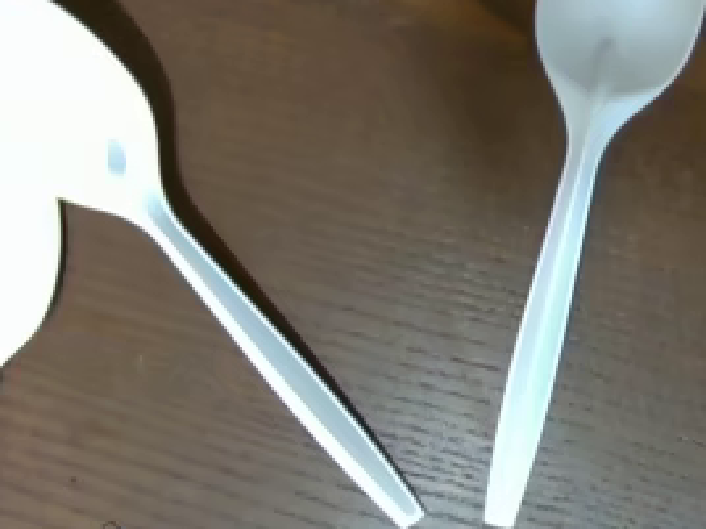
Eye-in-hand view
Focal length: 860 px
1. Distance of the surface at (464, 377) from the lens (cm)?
22
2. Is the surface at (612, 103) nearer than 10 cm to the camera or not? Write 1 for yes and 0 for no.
0
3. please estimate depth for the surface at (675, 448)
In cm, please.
20
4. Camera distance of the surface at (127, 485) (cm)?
25
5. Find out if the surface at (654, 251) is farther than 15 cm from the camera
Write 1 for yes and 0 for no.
1
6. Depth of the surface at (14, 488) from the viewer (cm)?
26
